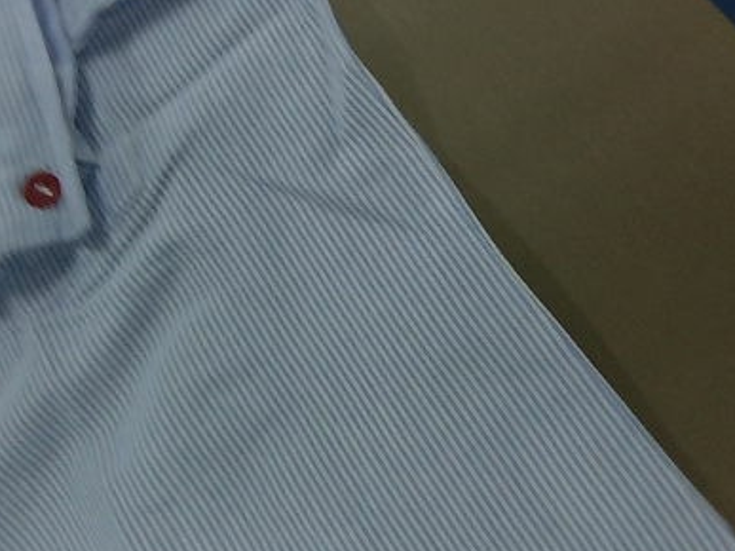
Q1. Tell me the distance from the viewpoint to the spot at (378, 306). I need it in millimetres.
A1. About 269 mm.

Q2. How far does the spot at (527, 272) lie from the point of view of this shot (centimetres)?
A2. About 26.3 cm.

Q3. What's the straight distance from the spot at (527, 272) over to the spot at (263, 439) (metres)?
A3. About 0.096 m.

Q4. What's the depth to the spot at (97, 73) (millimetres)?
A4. About 289 mm.

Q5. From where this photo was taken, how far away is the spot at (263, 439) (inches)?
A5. About 10.9 in.

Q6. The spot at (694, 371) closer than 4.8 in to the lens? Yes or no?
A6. No.

